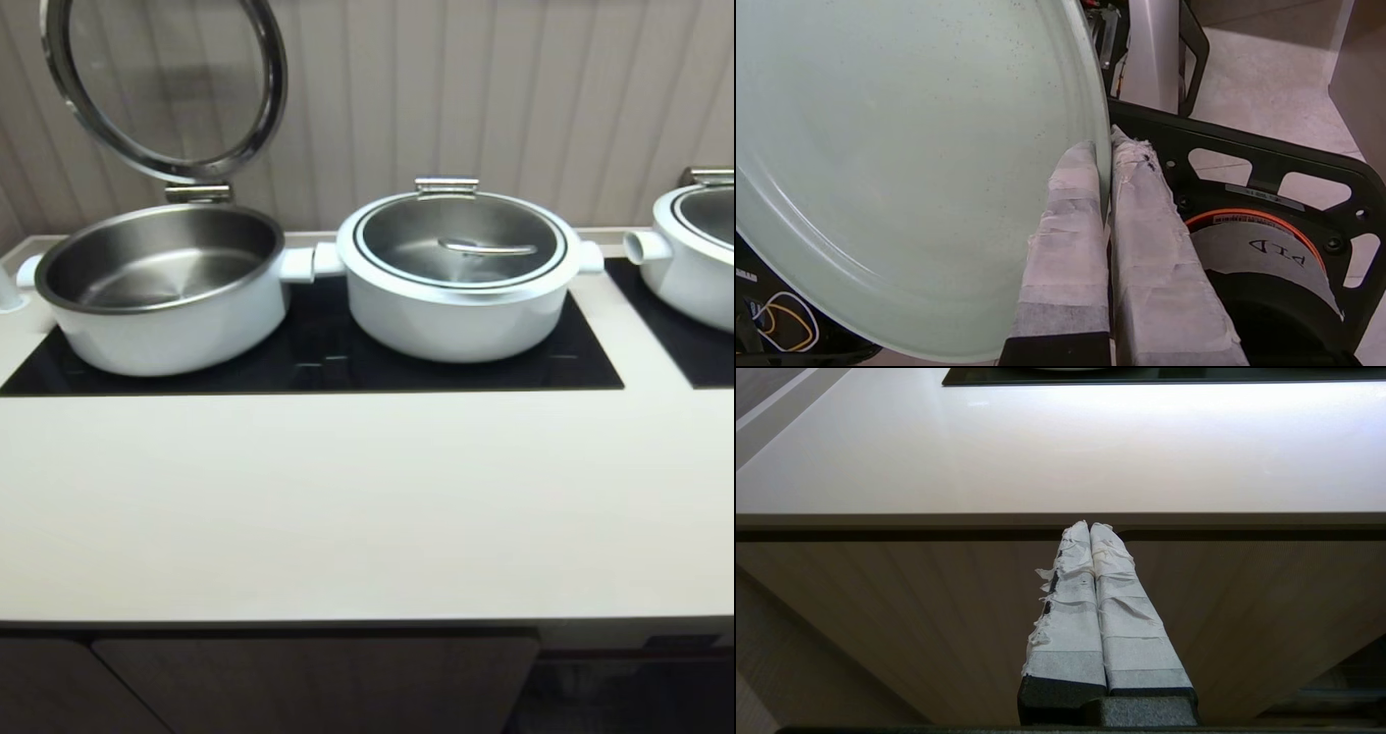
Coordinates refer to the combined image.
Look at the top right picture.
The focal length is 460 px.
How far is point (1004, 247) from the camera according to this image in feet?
0.62

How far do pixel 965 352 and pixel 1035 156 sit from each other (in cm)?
9.0

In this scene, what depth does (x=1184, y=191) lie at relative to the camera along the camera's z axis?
267 millimetres

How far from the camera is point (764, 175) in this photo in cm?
21.5

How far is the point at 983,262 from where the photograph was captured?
198 millimetres

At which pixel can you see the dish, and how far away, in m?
(841, 118), 0.195 m

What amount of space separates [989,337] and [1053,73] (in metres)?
0.11

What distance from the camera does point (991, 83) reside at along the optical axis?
15.3cm

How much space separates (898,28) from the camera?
159 mm

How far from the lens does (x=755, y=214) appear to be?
21.5 cm

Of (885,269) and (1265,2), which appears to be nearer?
(885,269)

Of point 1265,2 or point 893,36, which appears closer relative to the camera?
point 893,36

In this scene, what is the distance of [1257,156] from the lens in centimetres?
25.6

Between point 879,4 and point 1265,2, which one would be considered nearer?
point 879,4

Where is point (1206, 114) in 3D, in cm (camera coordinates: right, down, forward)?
(31.0, -14.5, 97.8)

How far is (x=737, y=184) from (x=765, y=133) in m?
0.03

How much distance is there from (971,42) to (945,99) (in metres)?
0.03

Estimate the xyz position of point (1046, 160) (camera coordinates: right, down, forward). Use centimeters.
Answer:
(-0.5, -0.8, 15.8)
